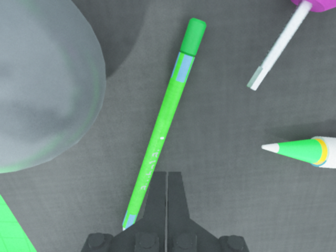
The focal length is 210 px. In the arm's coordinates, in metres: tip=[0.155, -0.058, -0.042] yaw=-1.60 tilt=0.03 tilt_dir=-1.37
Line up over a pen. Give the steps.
Pen: at (166, 115)
Spot straight below the gripper: (166, 153)
Gap right in the image ≈ -0.001 m
Gap up in the image ≈ 0.029 m
Image right, in the arm's axes = (cos(yaw), sin(yaw)) = (cos(-1.60), sin(-1.60)) = (-0.029, -1.000)
Image up, in the arm's axes = (-sin(yaw), cos(yaw)) = (1.000, -0.029)
Move = gap right · image right + gap up · image up = -0.001 · (-0.029, -1.000) + 0.029 · (1.000, -0.029) = (0.029, 0.000) m
Target = tip + move = (0.155, -0.058) + (0.029, 0.000) = (0.184, -0.058) m
Distance to move = √(0.029² + 0.000²) = 0.029 m
Lined up before the move (within 0.02 m)? 0.029 ≥ 0.02, so no
